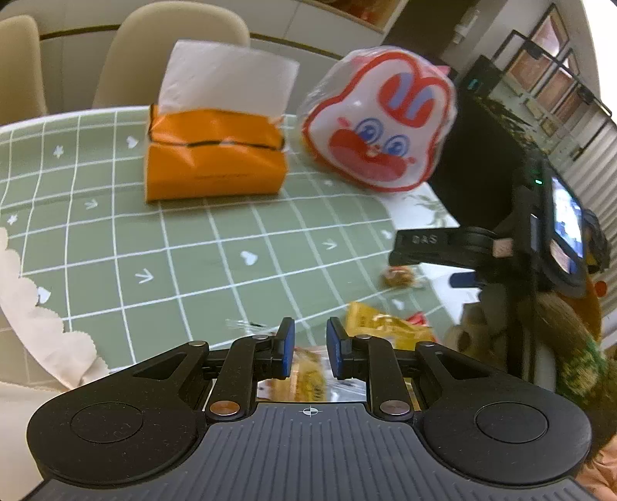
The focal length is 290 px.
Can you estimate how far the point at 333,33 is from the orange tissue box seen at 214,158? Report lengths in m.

1.038 m.

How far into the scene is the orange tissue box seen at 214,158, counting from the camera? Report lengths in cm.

24.5 cm.

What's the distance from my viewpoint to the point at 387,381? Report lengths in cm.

7.2 cm.

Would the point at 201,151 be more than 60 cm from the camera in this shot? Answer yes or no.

No.

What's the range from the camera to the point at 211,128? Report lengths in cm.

23.6 cm.

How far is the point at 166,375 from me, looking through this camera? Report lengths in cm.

7.8 cm.

